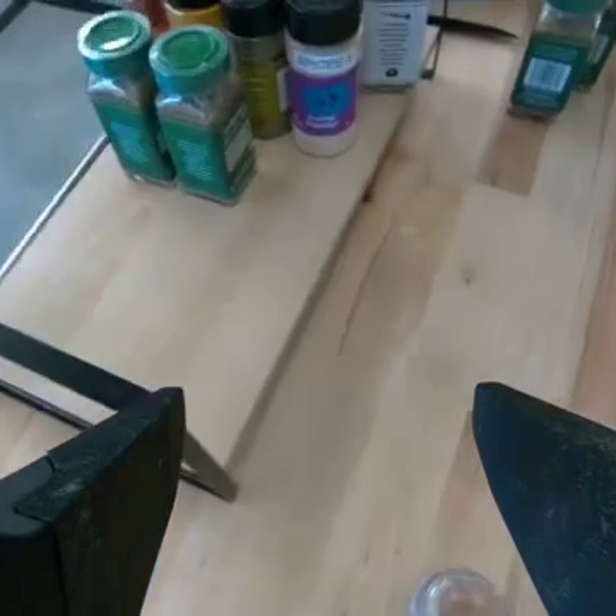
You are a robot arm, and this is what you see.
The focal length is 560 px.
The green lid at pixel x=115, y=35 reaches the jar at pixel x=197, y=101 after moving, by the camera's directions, 1.9 in right, 1.6 in down and 0.1 in back.
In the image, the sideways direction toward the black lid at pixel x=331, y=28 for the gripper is right.
